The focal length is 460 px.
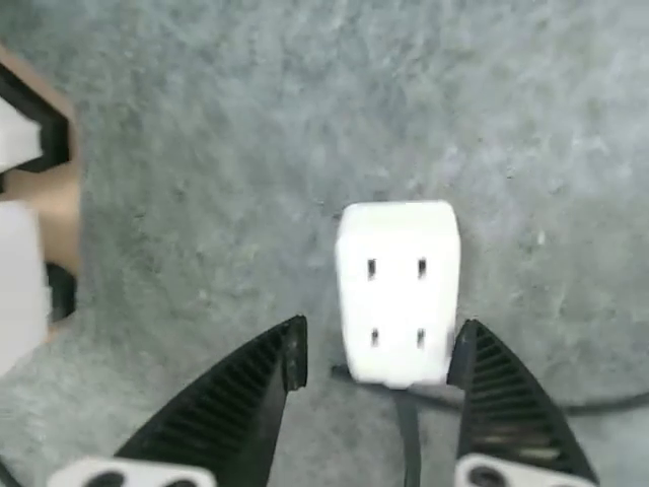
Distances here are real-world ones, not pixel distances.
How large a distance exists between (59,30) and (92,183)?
42 mm

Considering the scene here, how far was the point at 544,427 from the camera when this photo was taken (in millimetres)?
87

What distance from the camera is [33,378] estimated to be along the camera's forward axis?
6.86 inches

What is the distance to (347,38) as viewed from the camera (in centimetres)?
11.7

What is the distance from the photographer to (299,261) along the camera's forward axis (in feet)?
0.472

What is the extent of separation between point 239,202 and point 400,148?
0.050 metres

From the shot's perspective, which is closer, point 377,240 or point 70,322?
point 377,240

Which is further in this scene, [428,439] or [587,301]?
[428,439]

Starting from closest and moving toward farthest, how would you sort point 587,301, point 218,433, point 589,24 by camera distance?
1. point 218,433
2. point 589,24
3. point 587,301

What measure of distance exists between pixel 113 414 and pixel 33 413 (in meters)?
0.034

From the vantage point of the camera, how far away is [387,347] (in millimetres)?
129

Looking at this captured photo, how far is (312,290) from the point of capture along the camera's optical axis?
0.148 m

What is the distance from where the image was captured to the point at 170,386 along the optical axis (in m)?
0.170

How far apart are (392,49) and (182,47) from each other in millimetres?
55

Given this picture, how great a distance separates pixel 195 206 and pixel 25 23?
0.212ft

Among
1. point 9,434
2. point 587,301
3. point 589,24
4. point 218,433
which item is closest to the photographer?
point 218,433

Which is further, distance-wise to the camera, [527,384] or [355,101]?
[355,101]

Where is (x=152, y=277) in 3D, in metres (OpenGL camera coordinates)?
(-0.060, -0.011, -0.151)

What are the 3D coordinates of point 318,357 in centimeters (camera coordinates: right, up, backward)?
(-0.5, -3.9, -15.9)

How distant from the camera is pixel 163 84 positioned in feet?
0.411

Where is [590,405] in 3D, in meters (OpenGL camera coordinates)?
(0.088, -0.055, -0.157)

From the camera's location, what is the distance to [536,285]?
14.0 cm

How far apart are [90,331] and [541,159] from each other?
0.156 m
